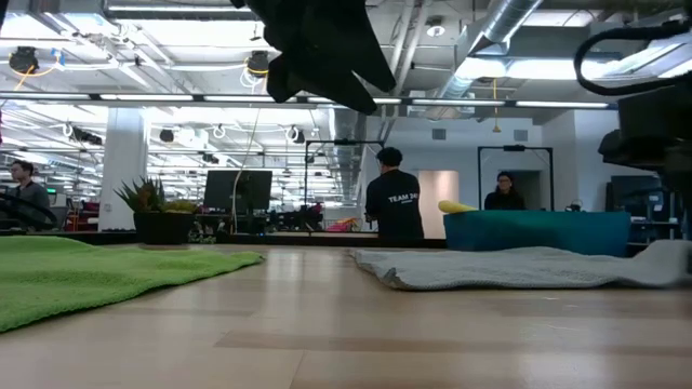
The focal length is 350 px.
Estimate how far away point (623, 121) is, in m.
0.259
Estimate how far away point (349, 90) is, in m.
0.294
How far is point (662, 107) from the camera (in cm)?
22.9
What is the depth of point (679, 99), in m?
0.220
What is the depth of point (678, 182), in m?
0.270
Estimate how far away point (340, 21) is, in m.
0.249
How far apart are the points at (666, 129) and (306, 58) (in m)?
0.263
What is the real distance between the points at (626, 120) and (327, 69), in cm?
22.9
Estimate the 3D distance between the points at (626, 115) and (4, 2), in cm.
60.7
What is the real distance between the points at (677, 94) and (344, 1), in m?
0.222
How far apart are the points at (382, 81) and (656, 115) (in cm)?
18.3
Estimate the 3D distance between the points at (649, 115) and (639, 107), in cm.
0.9
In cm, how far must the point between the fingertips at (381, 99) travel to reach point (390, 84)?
2.1
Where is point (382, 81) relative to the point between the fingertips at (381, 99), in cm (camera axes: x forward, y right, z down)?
-2.3, -0.1, -0.7
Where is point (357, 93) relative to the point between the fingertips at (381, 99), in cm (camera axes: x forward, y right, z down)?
1.6, -1.8, -1.0
